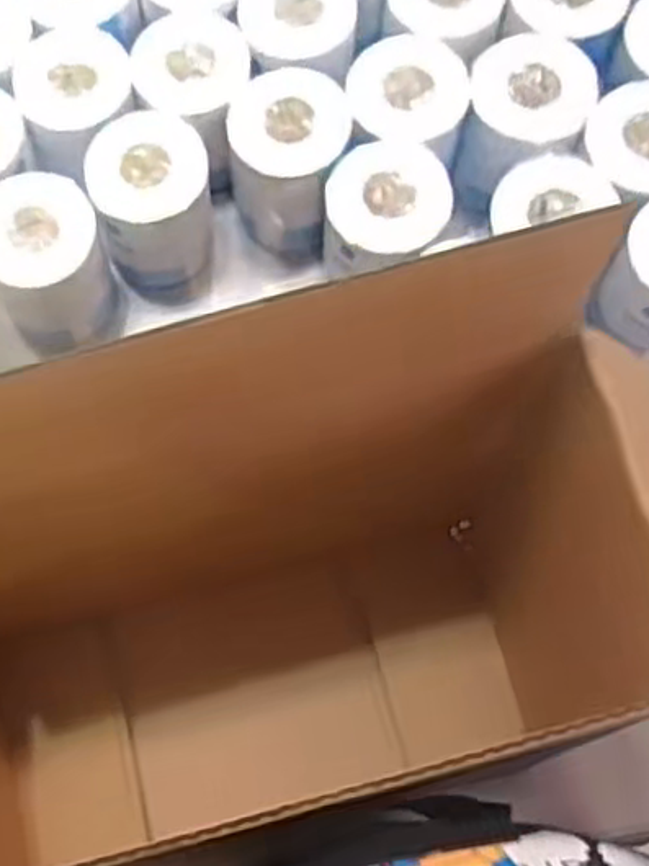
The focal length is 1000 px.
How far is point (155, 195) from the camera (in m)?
0.835
